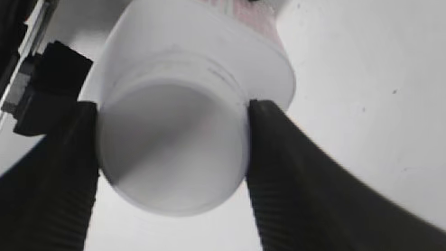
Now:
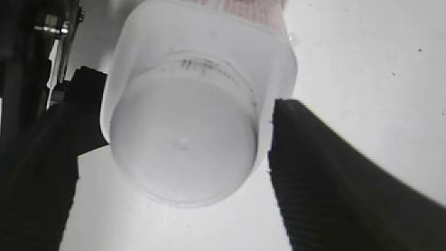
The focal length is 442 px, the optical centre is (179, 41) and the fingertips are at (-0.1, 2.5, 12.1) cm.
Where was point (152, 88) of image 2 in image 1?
[150, 86]
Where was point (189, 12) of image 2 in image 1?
[200, 11]
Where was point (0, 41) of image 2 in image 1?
out of view
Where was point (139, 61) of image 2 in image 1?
[136, 53]
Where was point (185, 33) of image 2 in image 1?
[190, 33]
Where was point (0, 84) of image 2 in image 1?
out of view
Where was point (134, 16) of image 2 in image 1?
[138, 3]
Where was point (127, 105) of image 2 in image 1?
[120, 100]
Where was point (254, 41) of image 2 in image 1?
[258, 53]
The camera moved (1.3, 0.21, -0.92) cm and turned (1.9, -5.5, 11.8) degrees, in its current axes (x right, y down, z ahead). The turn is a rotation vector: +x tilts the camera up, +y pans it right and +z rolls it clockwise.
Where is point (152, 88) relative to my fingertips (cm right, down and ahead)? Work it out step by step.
In image 1: (150, 86)
Lens distortion: small
Corrected for the turn = (150, 86) rotated by (-1.9, 5.5, -11.8) degrees = (204, 101)
Parallax in x = 204 - 152 = 52 px
Pixels from centre = 204 - 179 = 25 px
Depth = (focal length · move right - pixels from centre · move ahead) / parallax = (442 · 1.3 - 25 · (-0.92)) / 52 = (574.6 - (-23)) / 52 = 597.6 / 52 = 11.5 cm
Right of the camera = (x - centre x) · depth / focal length = (152 - 179) · 11.5 / 442 = -0.7 cm
Down from the camera = (y - centre y) · depth / focal length = (88 - 41) · 11.5 / 442 = 1.2 cm
From the fingertips = (right, down, depth) - fingertips = (-0.7, 1.2, 11.5) - (-0.1, 2.5, 12.1) = (-0.6, -1.3, -0.6) cm
Would closing now pinch that exact spot? maybe
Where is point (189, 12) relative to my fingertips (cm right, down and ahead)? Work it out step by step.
In image 1: (200, 11)
Lens distortion: small
Corrected for the turn = (200, 11) rotated by (-1.9, 5.5, -11.8) degrees = (237, 17)
Parallax in x = 237 - 189 = 48 px
Pixels from centre = 237 - 179 = 58 px
Depth = (focal length · move right - pixels from centre · move ahead) / parallax = (442 · 1.3 - 58 · (-0.92)) / 48 = (574.6 - (-53.36)) / 48 = 627.96 / 48 = 13.1 cm
Right of the camera = (x - centre x) · depth / focal length = (189 - 179) · 13.1 / 442 = 0.3 cm
Down from the camera = (y - centre y) · depth / focal length = (12 - 41) · 13.1 / 442 = -0.9 cm
From the fingertips = (right, down, depth) - fingertips = (0.3, -0.9, 13.1) - (-0.1, 2.5, 12.1) = (0.4, -3.4, 1.0) cm
Would closing now pinch that exact spot? no
